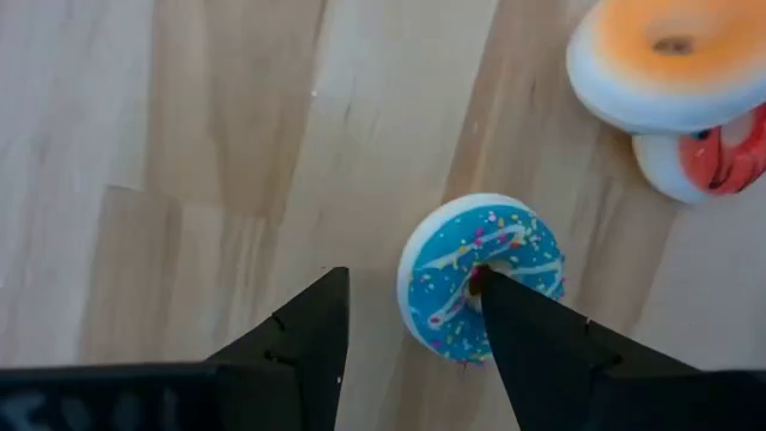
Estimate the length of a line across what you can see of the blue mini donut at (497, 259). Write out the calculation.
Physical size ≈ 4.8 cm
Edge pixels: (409, 326), (540, 220)
Size in pixels = √((540 − 409)² + (326 − 220)²) = 169 px
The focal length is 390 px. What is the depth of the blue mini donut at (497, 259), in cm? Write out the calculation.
Distance = focal length × physical size / size in pixels = 390 × 4.8 / 169 = 11.1 cm
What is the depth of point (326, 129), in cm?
10.7
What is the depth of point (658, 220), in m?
0.145
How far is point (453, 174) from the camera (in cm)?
11.9
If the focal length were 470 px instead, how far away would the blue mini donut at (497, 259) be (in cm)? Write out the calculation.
Distance = focal length × physical size / size in pixels = 470 × 4.8 / 169 = 13.3 cm
